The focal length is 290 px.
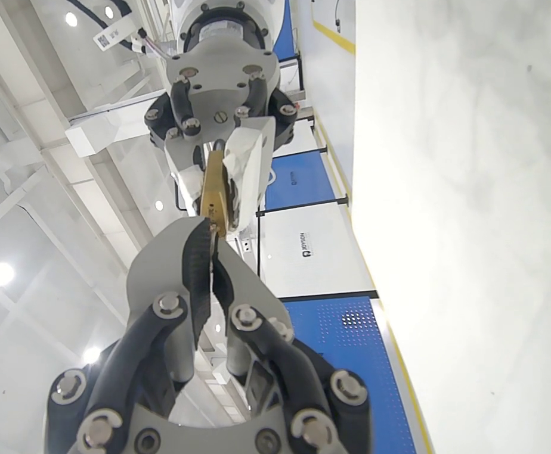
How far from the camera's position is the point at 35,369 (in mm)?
2339

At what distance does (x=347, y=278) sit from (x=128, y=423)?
114.44 inches

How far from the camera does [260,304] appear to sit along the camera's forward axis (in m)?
0.097

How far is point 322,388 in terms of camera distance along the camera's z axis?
0.077m

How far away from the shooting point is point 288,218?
3577mm

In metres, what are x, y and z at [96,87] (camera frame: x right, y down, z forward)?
(-2.584, -2.067, 3.792)

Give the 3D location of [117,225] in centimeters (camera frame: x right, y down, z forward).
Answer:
(-212.8, -3.2, 356.8)

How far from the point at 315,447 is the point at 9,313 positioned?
3.348 meters

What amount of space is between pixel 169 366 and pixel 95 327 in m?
4.175

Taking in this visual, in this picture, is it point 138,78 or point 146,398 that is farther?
point 138,78

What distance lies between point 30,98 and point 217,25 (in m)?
3.705

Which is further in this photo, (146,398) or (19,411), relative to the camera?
(19,411)

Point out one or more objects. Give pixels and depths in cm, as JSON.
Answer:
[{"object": "key", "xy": [214, 232], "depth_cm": 12.7}]

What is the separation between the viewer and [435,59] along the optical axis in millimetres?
324

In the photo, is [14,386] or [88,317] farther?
[88,317]

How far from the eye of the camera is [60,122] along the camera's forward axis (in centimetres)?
278.2

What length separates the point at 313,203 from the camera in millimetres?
3737

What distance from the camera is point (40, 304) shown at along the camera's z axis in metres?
2.511
